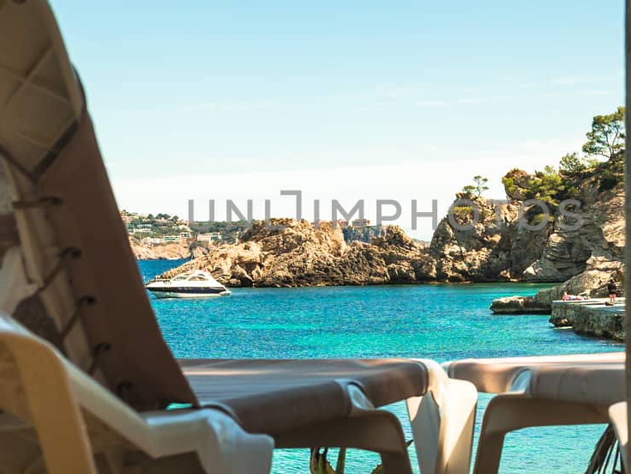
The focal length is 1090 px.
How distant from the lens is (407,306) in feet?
202

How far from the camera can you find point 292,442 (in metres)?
2.63

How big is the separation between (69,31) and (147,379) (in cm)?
69

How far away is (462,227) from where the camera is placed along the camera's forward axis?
3122 inches

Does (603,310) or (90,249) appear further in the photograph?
(603,310)

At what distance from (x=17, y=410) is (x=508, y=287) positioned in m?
73.3

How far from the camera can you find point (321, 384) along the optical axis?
2.59 metres

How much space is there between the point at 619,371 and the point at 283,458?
12483 mm

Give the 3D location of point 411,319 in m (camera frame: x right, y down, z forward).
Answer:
(4.69, 4.00, 52.61)

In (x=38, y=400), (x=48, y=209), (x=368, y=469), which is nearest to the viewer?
(x=38, y=400)

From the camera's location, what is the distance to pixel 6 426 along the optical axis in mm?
1941

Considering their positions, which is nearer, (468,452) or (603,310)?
(468,452)

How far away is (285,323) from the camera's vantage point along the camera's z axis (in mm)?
53465

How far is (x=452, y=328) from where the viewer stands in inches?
1823

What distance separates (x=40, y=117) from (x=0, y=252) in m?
0.26

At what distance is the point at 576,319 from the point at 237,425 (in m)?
40.3

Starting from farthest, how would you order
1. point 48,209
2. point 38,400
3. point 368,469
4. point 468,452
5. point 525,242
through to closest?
point 525,242 → point 368,469 → point 468,452 → point 48,209 → point 38,400

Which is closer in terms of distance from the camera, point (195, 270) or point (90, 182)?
point (90, 182)

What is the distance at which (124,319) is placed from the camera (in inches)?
80.2

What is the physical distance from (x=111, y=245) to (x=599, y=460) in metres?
4.93

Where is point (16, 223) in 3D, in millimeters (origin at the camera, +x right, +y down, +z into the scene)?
(-511, -23, 1902)

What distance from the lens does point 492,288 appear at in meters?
74.5

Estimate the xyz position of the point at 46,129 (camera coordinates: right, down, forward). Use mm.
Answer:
(-443, -179, 1829)
